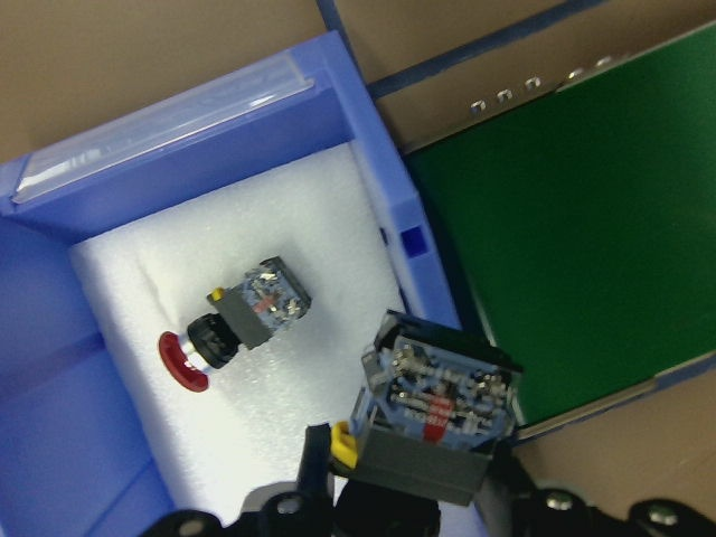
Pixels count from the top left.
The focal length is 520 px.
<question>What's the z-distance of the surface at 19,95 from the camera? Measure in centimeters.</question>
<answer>31.4</answer>
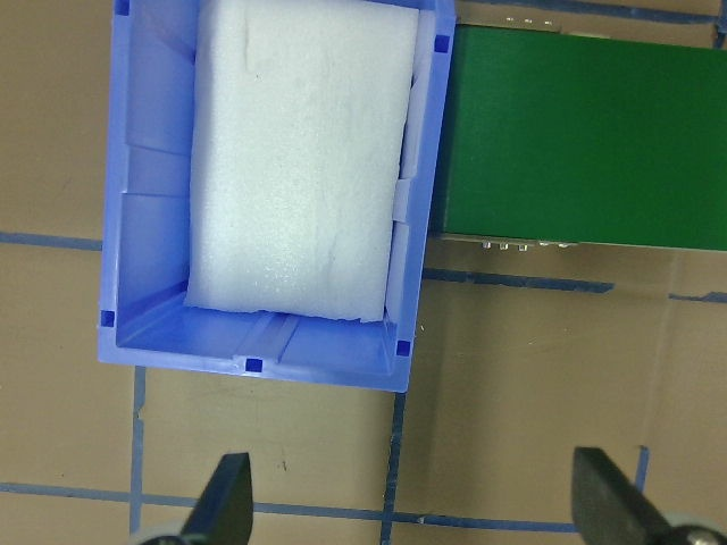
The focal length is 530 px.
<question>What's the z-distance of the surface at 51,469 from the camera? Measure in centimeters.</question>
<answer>49.4</answer>
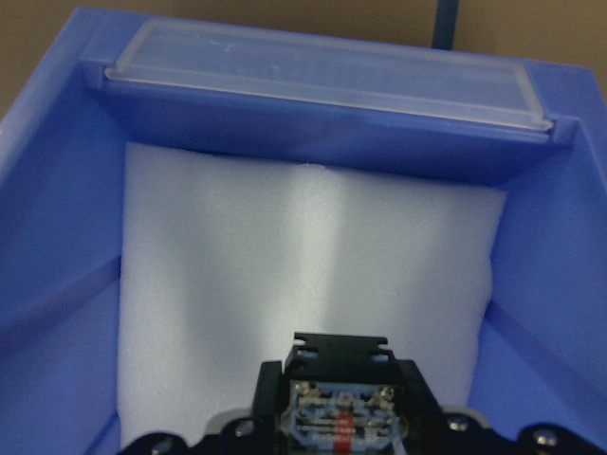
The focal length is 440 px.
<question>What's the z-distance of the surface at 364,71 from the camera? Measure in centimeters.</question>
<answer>16.2</answer>
